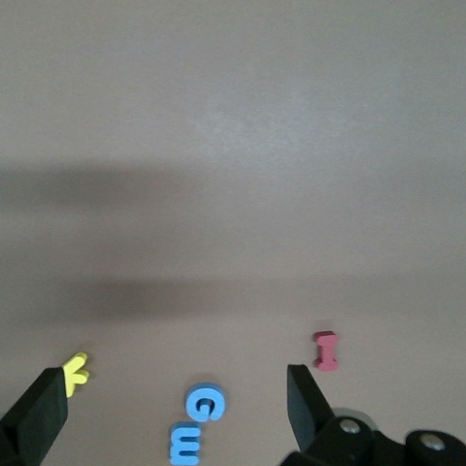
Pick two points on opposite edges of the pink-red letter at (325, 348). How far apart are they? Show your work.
True span ≈ 3.4 cm
Endpoints: (325, 331), (325, 371)
Span in the image = 371 − 331 = 40 px
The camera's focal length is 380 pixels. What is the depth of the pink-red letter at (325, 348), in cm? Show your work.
Distance = focal length × true span ÷ span in the image = 380 × 3.4 ÷ 40 = 32.3 cm
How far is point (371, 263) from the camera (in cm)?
29.3
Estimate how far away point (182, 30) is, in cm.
25.1
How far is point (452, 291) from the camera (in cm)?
30.2
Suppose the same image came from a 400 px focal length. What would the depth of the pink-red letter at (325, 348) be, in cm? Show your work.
Distance = focal length × true span ÷ span in the image = 400 × 3.4 ÷ 40 = 34.0 cm
